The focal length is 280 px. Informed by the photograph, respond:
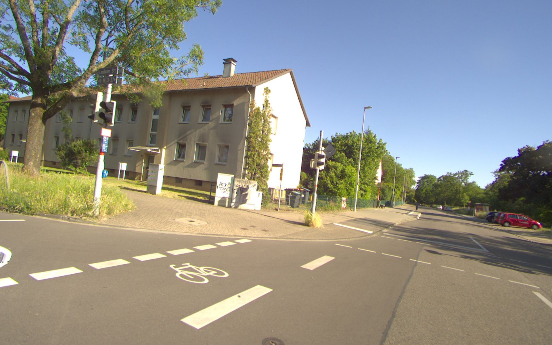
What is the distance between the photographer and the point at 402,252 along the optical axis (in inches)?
334

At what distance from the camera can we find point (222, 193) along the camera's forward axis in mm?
13306

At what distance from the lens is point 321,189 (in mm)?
25665

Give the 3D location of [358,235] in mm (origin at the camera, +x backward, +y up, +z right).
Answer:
(-10981, -2060, 3160)

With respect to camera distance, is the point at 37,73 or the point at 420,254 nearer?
the point at 420,254

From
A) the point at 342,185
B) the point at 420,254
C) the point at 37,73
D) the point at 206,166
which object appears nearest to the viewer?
the point at 420,254

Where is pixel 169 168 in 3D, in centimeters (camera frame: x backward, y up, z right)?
(-2193, 92, -831)

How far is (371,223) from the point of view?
52.7ft

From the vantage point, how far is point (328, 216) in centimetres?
1577

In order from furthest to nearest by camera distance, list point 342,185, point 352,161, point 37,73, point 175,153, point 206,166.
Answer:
point 352,161, point 342,185, point 175,153, point 206,166, point 37,73

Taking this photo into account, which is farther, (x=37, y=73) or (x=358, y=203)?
(x=358, y=203)

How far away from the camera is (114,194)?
9.42m

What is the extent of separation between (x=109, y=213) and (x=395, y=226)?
15.4m

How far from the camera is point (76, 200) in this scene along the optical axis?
7.02 metres

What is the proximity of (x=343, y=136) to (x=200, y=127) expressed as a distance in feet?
50.8

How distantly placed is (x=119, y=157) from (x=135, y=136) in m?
2.59

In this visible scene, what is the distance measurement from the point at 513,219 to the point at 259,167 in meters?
32.5

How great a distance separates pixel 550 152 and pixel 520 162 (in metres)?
2.97

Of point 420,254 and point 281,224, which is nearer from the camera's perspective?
point 420,254

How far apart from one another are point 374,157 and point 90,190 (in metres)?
26.8

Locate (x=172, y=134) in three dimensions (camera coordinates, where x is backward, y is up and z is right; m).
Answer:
(-22.05, 3.46, -8.18)

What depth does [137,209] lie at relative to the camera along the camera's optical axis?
9157 millimetres

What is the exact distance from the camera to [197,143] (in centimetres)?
2077
